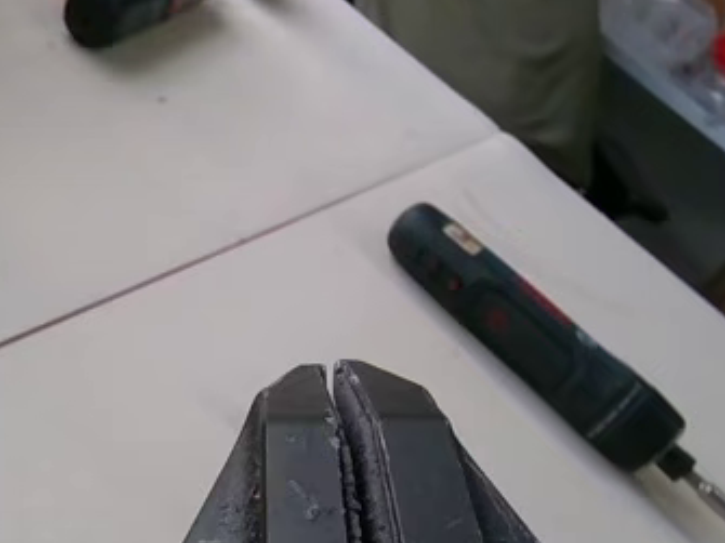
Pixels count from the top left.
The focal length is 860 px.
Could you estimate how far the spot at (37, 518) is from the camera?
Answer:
The spot at (37, 518) sits about 22.8 cm away.
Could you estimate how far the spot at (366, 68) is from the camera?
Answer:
The spot at (366, 68) sits about 63.1 cm away.
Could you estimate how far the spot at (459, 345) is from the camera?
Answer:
The spot at (459, 345) sits about 42.7 cm away.
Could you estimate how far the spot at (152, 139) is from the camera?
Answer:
The spot at (152, 139) sits about 40.5 cm away.
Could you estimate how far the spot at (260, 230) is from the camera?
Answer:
The spot at (260, 230) sits about 40.3 cm away.
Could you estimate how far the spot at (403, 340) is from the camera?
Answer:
The spot at (403, 340) sits about 40.4 cm away.
